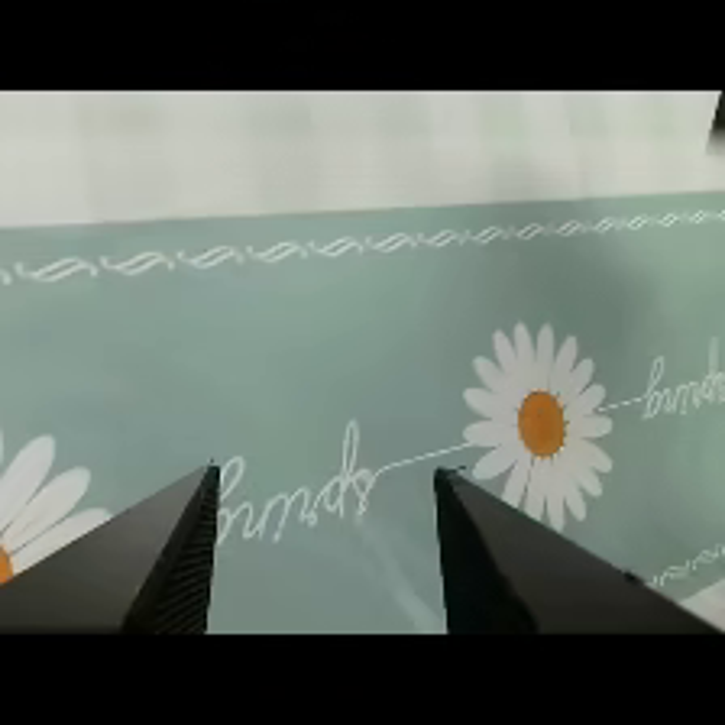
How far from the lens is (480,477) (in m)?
0.429

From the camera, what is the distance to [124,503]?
32.5 cm

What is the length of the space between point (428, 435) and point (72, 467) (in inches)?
7.27

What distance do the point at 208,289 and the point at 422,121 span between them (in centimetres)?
17.1

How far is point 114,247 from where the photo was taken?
1.106 feet

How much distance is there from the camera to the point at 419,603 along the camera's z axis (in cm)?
39.7

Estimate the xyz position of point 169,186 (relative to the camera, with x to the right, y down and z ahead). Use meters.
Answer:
(-0.076, -0.086, 0.354)

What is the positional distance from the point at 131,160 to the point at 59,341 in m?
0.089

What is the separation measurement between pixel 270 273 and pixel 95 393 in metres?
0.103

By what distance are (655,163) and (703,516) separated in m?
0.250

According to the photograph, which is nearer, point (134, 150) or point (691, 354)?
point (134, 150)

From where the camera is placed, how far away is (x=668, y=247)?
549 millimetres

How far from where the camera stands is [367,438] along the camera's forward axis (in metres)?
0.394

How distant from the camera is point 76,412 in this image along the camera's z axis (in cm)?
31.9

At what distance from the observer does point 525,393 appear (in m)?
0.456

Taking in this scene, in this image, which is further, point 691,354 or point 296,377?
point 691,354

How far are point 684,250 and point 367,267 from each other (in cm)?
28.0

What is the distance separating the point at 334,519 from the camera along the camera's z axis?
1.238 feet

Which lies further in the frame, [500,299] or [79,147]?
[500,299]

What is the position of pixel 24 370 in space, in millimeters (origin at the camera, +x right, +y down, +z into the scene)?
(-126, -2, 311)

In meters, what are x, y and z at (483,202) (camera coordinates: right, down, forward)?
(0.086, -0.102, 0.458)
